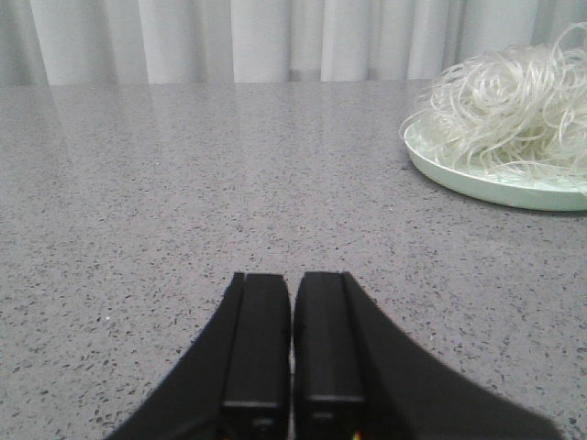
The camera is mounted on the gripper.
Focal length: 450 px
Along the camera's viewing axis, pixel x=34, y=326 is 21.4 cm out.
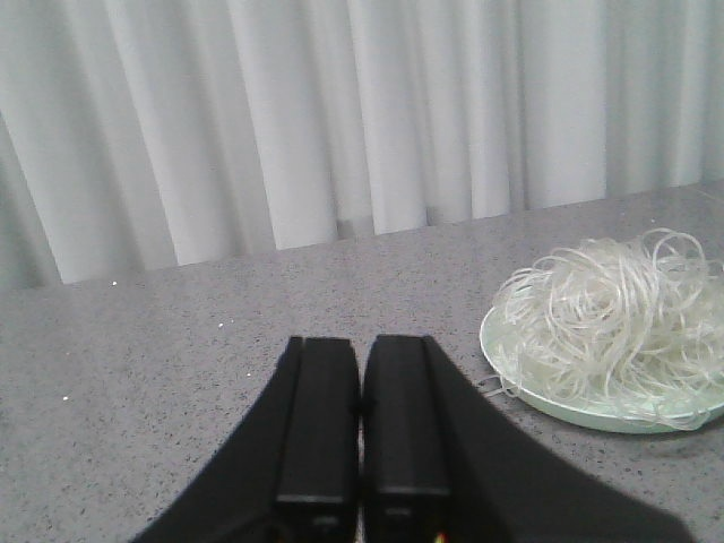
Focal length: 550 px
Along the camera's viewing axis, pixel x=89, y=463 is 39.3 cm out.
